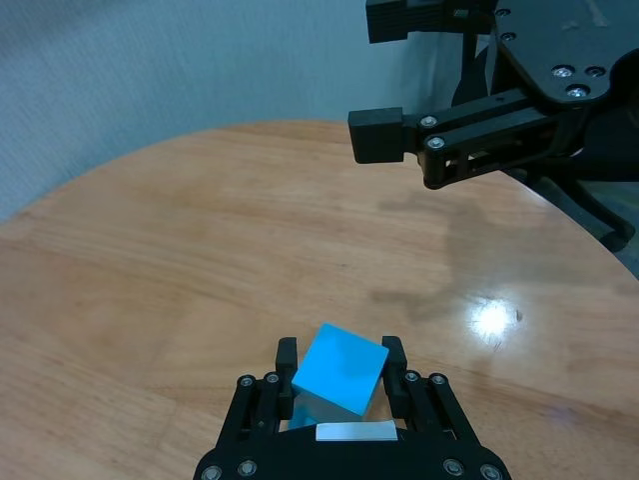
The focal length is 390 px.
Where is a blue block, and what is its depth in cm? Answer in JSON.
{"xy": [335, 380], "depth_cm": 14.2}
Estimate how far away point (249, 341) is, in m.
0.271
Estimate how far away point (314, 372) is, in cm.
14.4
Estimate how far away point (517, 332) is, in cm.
25.3
